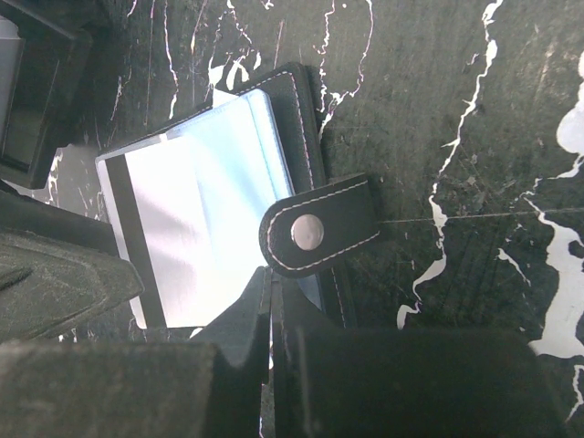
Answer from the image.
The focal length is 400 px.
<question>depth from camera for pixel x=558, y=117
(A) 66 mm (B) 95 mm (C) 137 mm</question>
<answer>B</answer>
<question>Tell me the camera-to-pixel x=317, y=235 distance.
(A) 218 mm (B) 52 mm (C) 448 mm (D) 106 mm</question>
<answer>D</answer>
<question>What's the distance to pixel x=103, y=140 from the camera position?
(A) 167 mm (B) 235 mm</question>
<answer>B</answer>
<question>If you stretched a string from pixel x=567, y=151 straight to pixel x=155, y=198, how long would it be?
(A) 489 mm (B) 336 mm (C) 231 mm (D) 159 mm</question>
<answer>D</answer>
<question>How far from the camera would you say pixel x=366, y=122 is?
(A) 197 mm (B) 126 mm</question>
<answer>B</answer>
